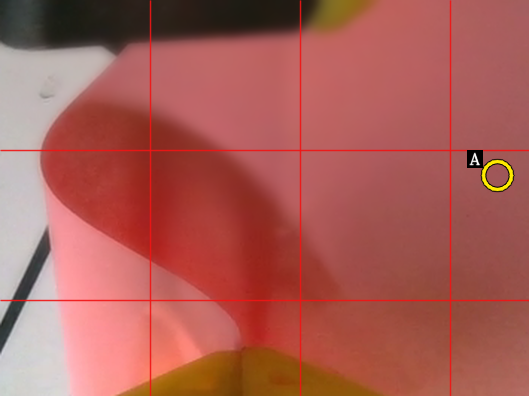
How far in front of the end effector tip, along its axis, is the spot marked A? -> roughly 13 millimeters
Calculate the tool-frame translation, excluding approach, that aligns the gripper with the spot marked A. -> right 40 millimeters; up 30 millimeters
